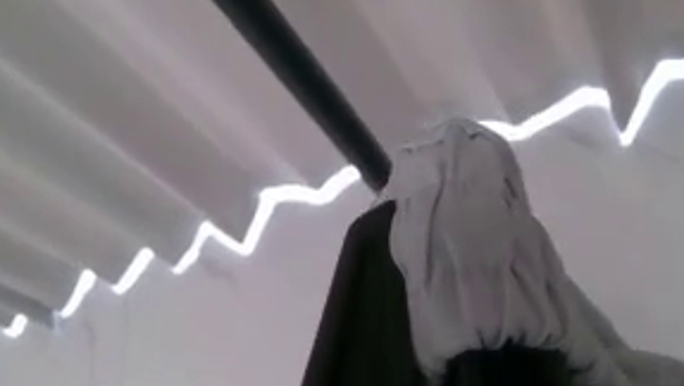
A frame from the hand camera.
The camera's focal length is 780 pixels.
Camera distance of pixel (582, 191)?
approx. 1.36 metres
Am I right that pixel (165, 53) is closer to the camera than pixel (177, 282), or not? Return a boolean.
true
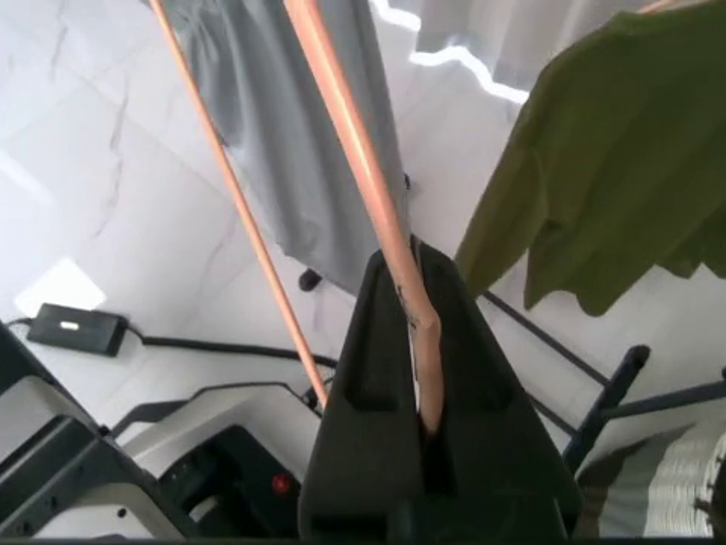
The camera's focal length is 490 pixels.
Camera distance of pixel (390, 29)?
approx. 1.53 metres
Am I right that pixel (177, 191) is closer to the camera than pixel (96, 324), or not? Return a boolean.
false
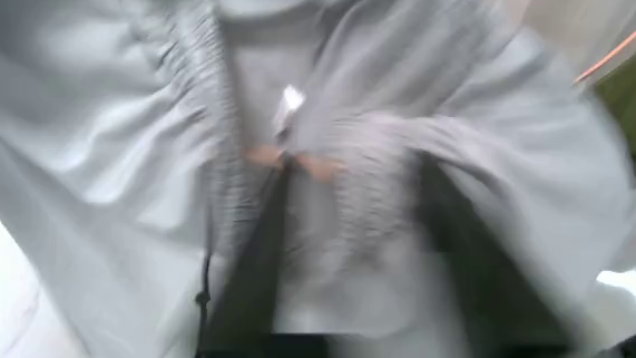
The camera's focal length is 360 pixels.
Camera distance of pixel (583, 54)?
approx. 0.86 metres
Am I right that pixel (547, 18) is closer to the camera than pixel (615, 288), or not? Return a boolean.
true
